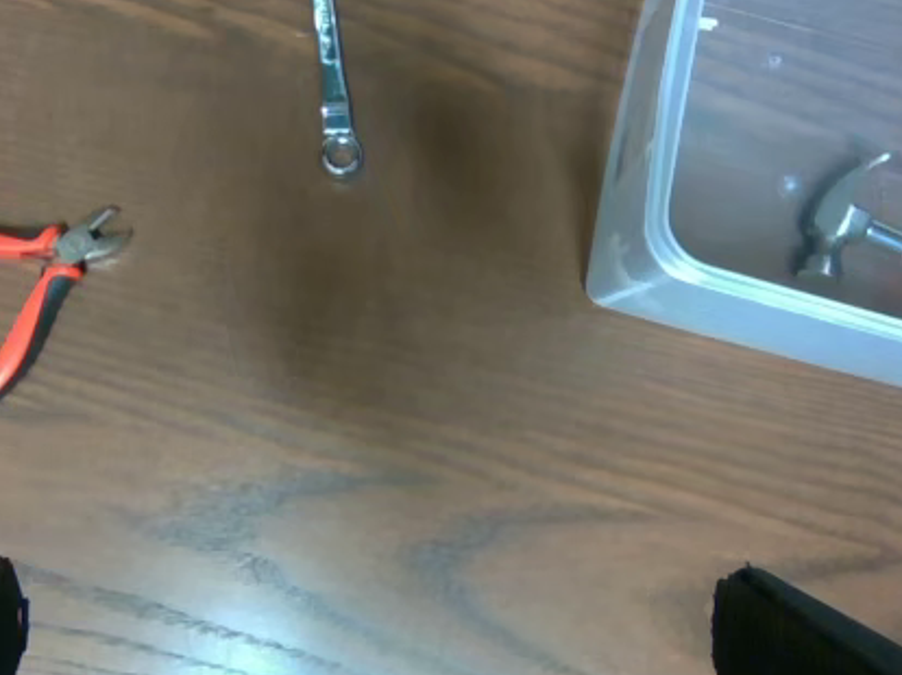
Operator: If the image were rotated 90 degrees clockwise, would the small hammer @ (837,223) be above or below the silver wrench @ (338,136)? Return JSON.
Robot: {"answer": "below"}
Operator: A cursor meant for the small hammer @ (837,223) was placed on the silver wrench @ (338,136) by mistake. Which direction, as seen in this photo, corrects it: right or left? Return JSON.
Robot: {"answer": "right"}
